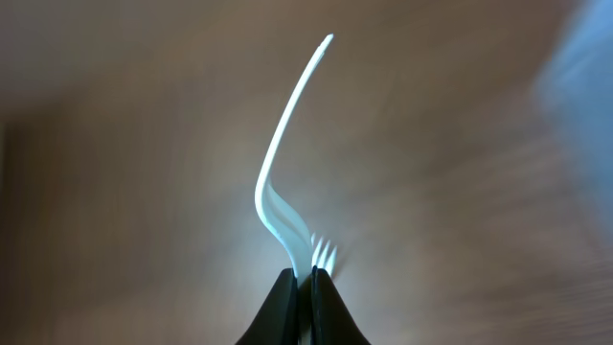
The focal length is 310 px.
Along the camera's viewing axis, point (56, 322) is 32 cm out.
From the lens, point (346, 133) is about 25 cm away.
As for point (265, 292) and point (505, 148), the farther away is point (265, 292).
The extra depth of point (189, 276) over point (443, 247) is 7 cm.
